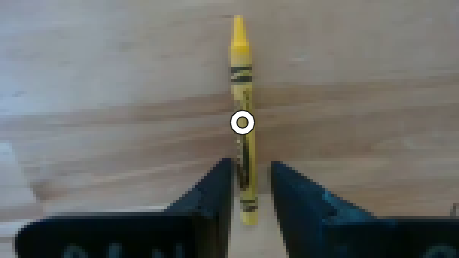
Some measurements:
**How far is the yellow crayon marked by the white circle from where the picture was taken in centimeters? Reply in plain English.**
Depth: 10.0 cm.

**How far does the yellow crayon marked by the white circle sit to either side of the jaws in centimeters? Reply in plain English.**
Looks like 0.6 cm left.

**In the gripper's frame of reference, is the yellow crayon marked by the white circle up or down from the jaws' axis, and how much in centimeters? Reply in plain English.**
That's 2.3 cm up, gripper frame.

